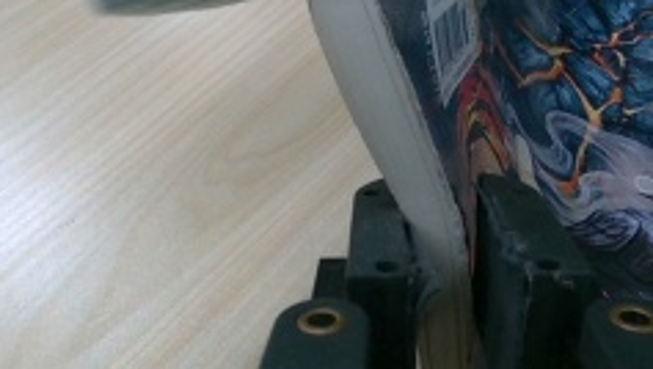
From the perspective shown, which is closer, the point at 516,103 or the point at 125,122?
the point at 516,103

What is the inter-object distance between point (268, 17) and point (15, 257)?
156mm

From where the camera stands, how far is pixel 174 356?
0.186 metres

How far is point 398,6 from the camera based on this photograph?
0.257ft

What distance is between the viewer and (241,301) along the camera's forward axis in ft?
0.633

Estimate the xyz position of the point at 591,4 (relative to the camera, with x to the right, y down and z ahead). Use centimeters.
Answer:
(10.6, -7.2, 22.8)

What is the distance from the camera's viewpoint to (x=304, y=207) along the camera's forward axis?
21.3 cm

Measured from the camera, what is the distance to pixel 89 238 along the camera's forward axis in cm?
22.9

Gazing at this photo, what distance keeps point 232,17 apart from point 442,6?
23.6cm

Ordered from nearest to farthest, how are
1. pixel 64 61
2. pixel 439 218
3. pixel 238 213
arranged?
pixel 439 218, pixel 238 213, pixel 64 61

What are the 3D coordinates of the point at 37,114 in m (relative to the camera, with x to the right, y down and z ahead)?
(-0.133, -0.033, 0.294)

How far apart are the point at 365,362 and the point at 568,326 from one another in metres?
0.026

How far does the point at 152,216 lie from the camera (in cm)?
22.9

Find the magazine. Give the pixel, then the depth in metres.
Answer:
(637,128), 0.187 metres

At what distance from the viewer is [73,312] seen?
207mm

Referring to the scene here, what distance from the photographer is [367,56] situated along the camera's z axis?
7.7cm

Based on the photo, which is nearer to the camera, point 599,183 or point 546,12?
point 599,183

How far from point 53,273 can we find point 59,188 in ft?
0.147
